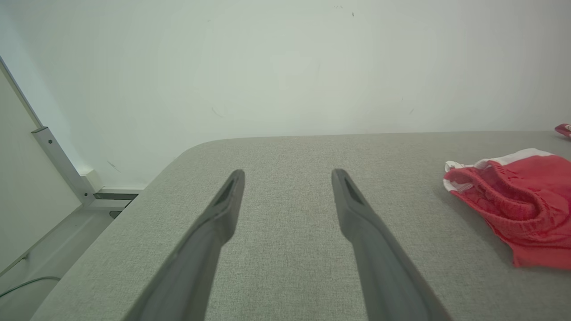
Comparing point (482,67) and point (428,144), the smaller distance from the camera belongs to point (428,144).
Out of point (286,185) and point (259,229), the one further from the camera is point (286,185).
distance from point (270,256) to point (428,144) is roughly 387 mm
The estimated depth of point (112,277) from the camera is 250 mm.
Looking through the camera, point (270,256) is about 251 mm away.
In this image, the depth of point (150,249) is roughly 277 mm.
